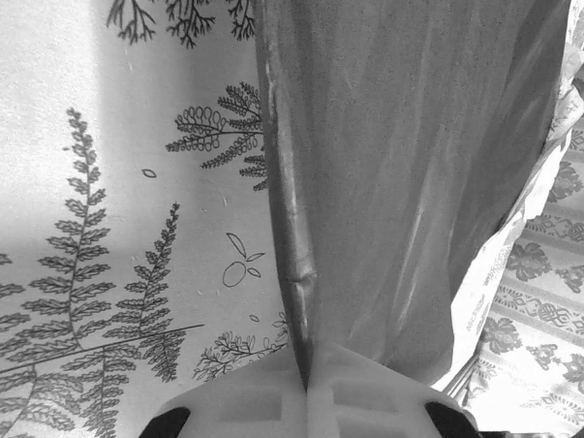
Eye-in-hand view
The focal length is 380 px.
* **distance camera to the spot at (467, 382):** 0.66 meters
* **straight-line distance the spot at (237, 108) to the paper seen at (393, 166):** 0.07 meters
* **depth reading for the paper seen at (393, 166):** 0.14 meters
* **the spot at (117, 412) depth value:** 0.09 meters
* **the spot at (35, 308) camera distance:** 0.07 meters
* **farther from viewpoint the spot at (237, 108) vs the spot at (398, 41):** the spot at (398, 41)
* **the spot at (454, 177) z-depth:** 0.20 meters
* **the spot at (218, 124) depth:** 0.09 meters
